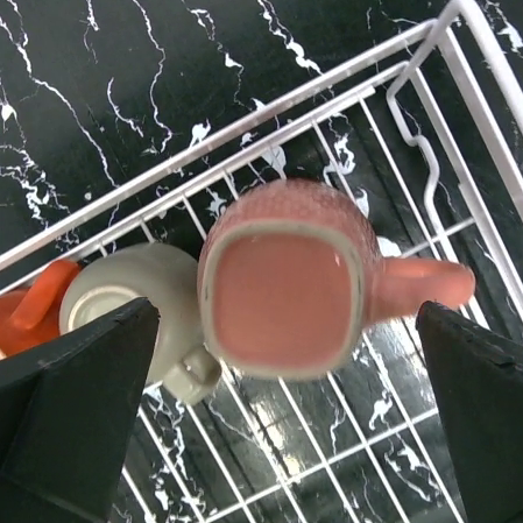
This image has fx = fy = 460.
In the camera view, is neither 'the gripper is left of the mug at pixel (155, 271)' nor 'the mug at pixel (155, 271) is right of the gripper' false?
no
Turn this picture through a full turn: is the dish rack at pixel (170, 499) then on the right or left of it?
left
